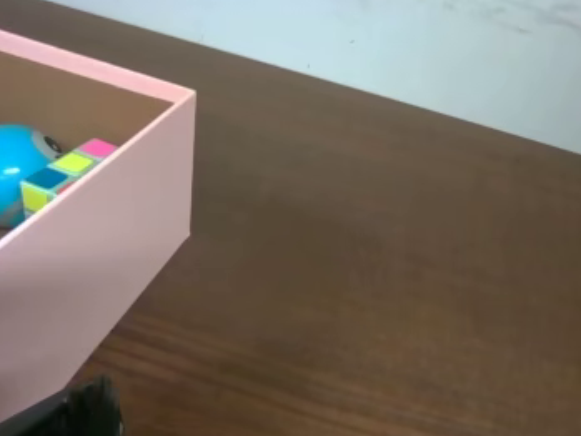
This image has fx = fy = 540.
> Say the depth of the box wall located at (72,268). Give it in centimetres. A rough figure will do.
25 cm
> Say the depth of the spot at pixel (210,330). Give it in centimetres. A rough figure will do.
31 cm
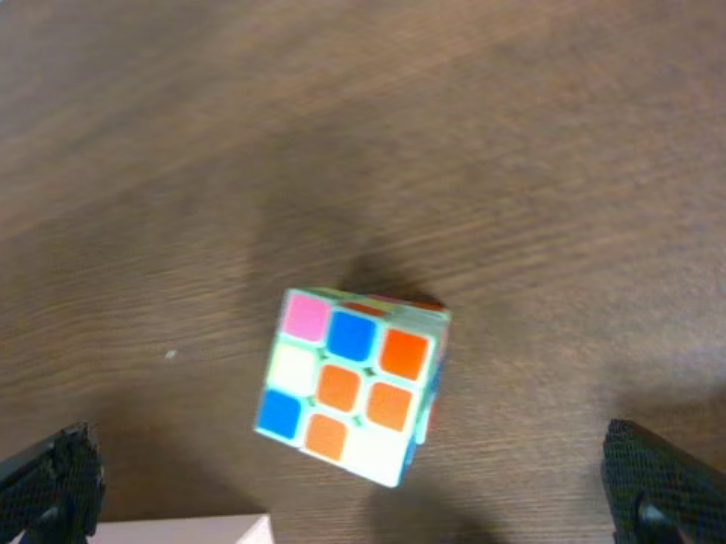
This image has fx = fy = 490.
> Say the depth of the cube located at (351,384). Give it in centimetres. A rough figure will do.
17 cm
> Say the depth of the spot at pixel (372,227). Give it in centimetres. A rough figure will do.
23 cm
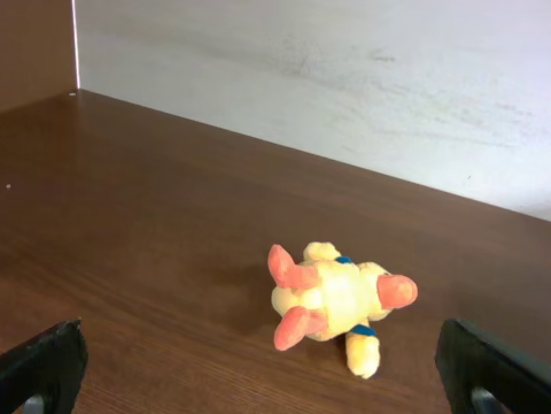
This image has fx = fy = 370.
> Say the depth of the spot at pixel (358,324). Give it in centimetres. A rough figure will do.
30 cm
> Say the depth of the duck located at (332,301). Give it in centimetres. A rough figure will do.
28 cm
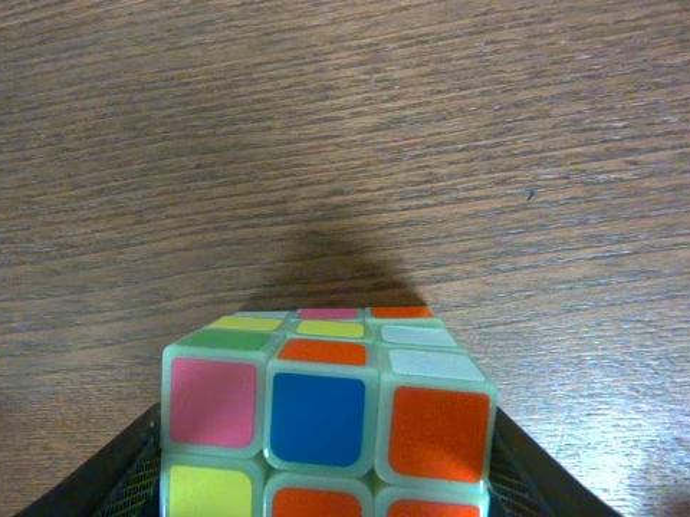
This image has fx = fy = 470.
> Say the depth of the puzzle cube located at (322,418). Give it in centimetres. A rough figure will do.
8 cm
> Say the depth of the spot at pixel (209,234). Give it in centimetres. A rough figure will do.
13 cm
